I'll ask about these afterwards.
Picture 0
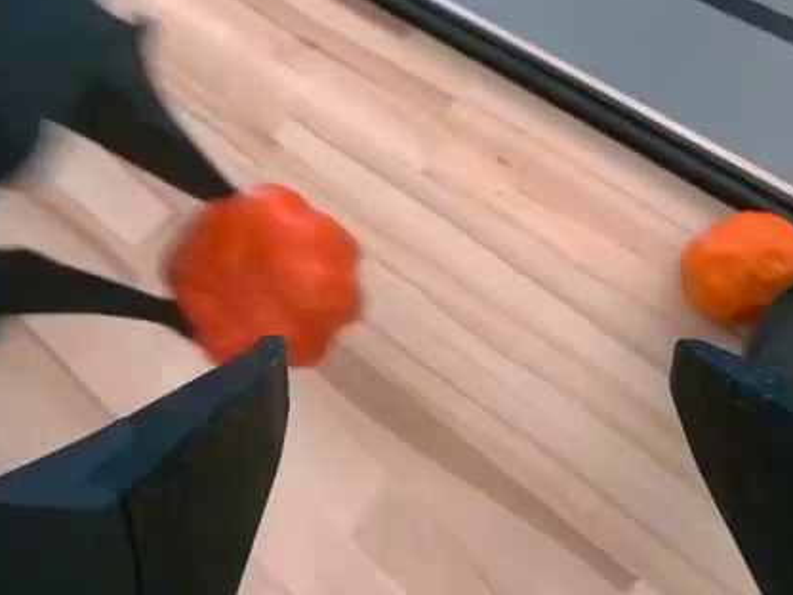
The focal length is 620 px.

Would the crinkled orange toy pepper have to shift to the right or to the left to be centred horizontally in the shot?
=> Right.
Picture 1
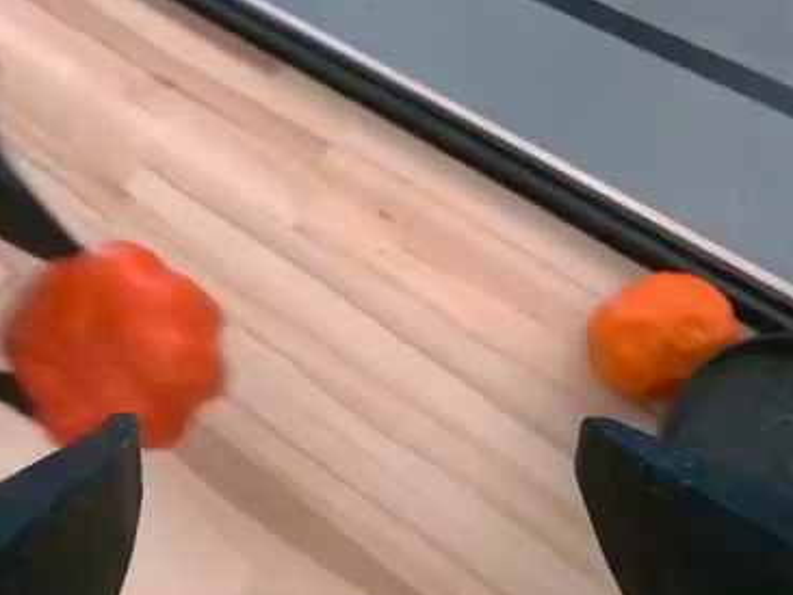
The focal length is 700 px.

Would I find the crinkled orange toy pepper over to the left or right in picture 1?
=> Left.
